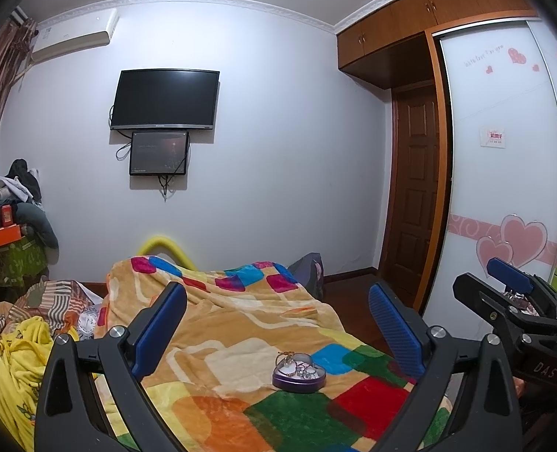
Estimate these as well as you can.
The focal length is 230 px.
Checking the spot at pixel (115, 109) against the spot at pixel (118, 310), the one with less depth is the spot at pixel (118, 310).
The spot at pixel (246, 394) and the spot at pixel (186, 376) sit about 122 mm from each other.
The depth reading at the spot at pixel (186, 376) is 340 mm.
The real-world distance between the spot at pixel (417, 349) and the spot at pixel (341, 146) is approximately 1973 mm.
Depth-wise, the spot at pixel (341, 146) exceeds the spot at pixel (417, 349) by 1759 mm.
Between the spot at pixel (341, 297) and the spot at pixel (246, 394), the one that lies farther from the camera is the spot at pixel (341, 297).
